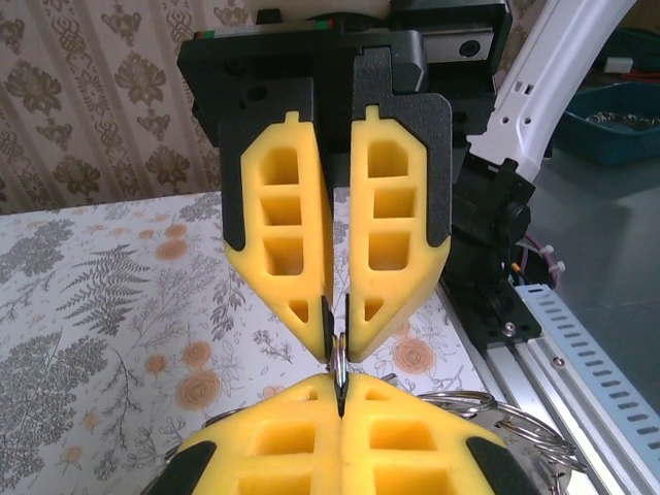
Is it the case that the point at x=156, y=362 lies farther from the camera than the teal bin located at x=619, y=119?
no
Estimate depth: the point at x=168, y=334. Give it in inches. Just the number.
16.2
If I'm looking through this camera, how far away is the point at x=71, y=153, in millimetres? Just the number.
607
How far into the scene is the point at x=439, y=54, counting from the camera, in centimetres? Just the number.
12.2
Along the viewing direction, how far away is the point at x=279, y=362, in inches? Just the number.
15.1
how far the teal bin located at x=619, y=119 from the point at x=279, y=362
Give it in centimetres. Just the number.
79.2
